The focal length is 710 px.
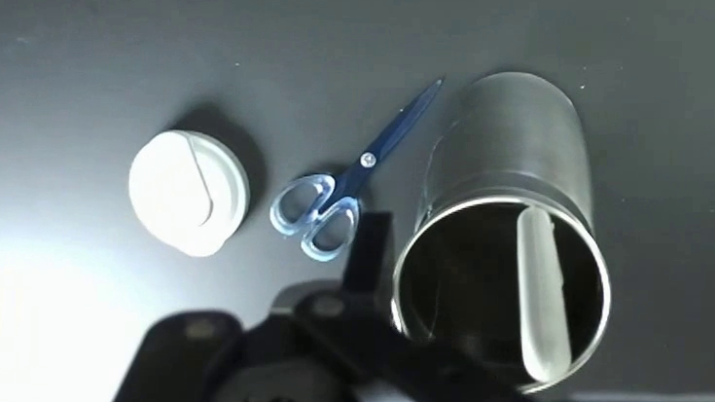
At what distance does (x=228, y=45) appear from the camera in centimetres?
50.8

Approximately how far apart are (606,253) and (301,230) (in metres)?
0.224

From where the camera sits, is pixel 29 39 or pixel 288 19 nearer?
pixel 288 19

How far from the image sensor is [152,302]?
23.50 inches

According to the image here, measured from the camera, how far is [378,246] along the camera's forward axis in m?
0.140

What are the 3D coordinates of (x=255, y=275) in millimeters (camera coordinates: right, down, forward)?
(-76, 57, 567)

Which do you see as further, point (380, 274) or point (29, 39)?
point (29, 39)

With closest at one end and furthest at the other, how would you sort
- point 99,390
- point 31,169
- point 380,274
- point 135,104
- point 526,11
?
1. point 380,274
2. point 526,11
3. point 135,104
4. point 31,169
5. point 99,390

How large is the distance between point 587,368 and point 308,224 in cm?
23.6

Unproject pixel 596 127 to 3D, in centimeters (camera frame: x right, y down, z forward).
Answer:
(16.2, -5.0, 46.7)

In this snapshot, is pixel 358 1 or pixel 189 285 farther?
pixel 189 285

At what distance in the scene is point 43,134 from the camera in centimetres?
56.6

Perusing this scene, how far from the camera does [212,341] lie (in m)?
0.110

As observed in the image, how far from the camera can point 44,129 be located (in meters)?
0.564

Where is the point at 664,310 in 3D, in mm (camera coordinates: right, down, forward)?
(224, 81, 501)

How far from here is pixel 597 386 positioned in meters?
0.535

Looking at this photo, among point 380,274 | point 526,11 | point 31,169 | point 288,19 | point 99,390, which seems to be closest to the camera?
point 380,274

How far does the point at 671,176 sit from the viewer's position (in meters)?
0.466

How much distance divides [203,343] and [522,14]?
395 mm

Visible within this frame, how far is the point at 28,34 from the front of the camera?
540 millimetres

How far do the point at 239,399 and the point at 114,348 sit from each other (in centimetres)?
54.6

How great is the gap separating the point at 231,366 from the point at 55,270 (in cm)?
54.4

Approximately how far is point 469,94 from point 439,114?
3.8cm
